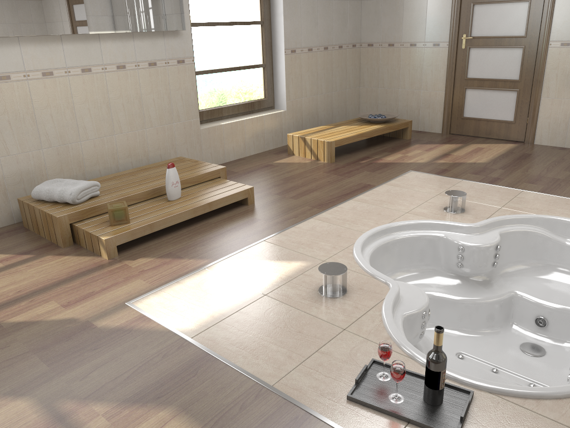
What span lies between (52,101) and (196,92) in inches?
53.5

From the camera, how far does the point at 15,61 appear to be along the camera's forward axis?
11.3ft

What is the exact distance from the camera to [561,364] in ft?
9.68

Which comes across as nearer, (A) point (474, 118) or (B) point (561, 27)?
(B) point (561, 27)

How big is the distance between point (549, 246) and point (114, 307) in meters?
2.84

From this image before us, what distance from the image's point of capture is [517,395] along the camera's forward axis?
1815 millimetres

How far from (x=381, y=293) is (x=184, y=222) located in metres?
1.65

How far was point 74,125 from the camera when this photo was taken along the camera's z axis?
3.86 m

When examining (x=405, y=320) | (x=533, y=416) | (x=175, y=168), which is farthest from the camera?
(x=175, y=168)

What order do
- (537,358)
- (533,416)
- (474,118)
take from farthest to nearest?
(474,118)
(537,358)
(533,416)

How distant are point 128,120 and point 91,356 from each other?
8.35ft

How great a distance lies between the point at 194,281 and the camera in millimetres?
2736

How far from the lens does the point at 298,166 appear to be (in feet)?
16.1

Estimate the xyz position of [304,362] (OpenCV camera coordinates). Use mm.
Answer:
(80, 615, 2047)

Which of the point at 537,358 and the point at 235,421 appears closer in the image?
the point at 235,421

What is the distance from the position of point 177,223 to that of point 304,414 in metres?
2.08

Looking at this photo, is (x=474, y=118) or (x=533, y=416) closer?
(x=533, y=416)

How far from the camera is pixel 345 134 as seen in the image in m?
5.21

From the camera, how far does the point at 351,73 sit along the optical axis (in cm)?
647

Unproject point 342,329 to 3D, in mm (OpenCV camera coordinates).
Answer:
(264, 527, 2263)

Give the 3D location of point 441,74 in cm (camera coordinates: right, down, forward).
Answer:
(186, -166, 589)

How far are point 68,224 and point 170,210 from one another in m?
0.66

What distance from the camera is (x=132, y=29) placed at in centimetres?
396
